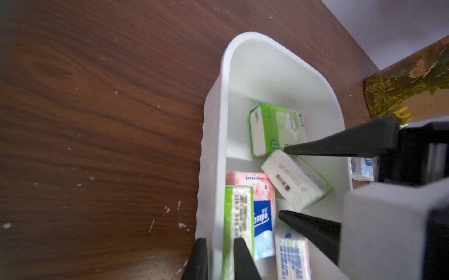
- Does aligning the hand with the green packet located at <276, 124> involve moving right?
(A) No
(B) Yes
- B
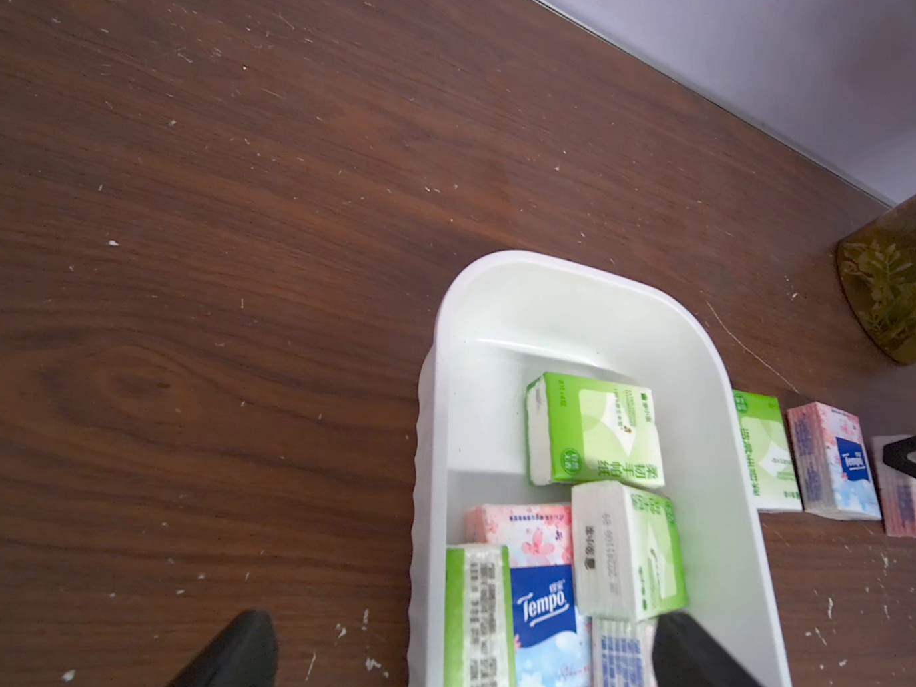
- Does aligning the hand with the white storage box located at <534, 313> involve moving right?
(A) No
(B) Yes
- B
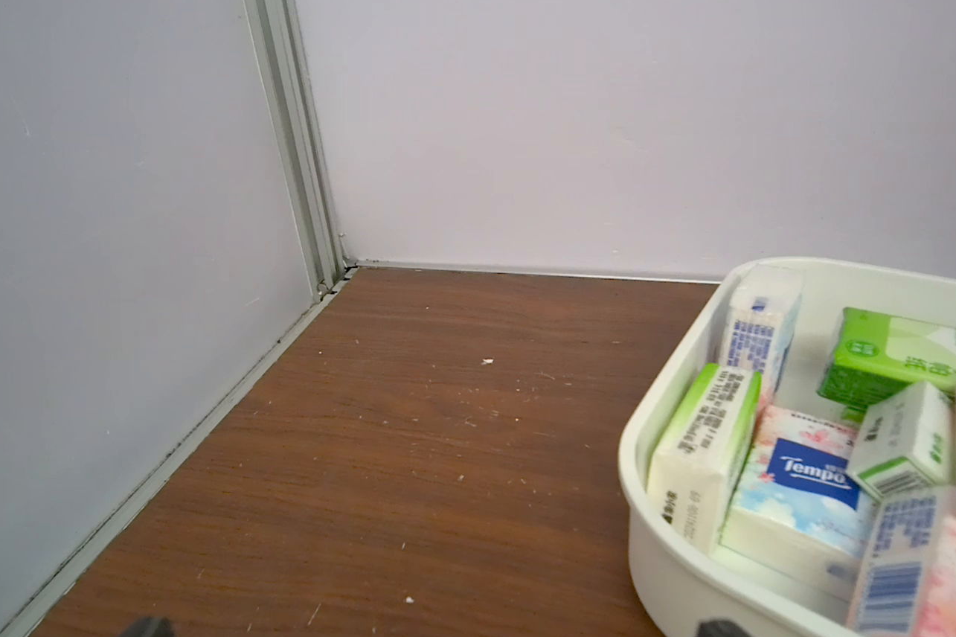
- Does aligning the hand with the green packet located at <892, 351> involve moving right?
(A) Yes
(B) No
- A
